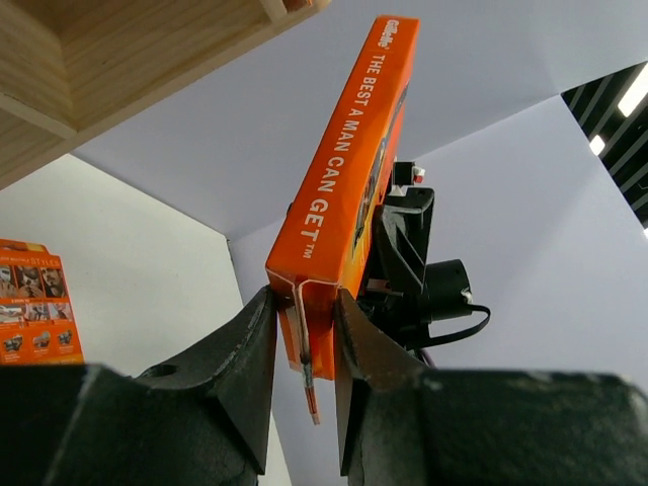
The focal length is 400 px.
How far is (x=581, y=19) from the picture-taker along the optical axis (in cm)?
75.8

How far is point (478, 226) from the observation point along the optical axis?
37.96 inches

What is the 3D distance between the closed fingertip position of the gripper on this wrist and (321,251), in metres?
0.028

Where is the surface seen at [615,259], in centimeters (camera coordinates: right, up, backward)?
(64.3, -2.7, -86.2)

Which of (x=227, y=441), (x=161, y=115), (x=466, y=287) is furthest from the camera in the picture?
(x=161, y=115)

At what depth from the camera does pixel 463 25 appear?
681 millimetres

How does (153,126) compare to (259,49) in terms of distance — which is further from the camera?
(153,126)

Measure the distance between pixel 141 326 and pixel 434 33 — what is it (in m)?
0.697

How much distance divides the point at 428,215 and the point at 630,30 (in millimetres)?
881

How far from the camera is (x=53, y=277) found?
0.496m

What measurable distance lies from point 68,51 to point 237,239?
0.804 m

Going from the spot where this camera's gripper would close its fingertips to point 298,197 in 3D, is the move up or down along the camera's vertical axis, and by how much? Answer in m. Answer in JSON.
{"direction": "up", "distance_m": 0.035}

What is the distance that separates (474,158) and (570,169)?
0.719ft

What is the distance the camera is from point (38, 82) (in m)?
0.333

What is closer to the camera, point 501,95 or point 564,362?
point 564,362

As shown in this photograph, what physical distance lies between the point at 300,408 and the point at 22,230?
2.364 feet

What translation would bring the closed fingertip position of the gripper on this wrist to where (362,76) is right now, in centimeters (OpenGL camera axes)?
(2.4, 9.7, -3.5)

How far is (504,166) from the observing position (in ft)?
3.218

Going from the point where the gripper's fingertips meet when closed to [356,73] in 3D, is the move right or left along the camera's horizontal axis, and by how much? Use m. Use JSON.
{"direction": "right", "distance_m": 0.021}

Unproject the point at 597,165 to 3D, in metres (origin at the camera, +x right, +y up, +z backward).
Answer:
(0.645, 0.192, -0.920)

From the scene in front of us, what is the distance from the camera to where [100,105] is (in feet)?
1.160

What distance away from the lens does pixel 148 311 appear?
2.219 ft

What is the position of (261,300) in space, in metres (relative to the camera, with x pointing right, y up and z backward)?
(-0.019, -0.017, -0.125)

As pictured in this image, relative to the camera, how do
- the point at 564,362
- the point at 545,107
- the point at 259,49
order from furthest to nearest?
the point at 545,107, the point at 564,362, the point at 259,49

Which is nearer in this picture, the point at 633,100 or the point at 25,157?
the point at 25,157

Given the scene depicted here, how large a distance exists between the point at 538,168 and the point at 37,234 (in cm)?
101.6

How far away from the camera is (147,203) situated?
81.6cm
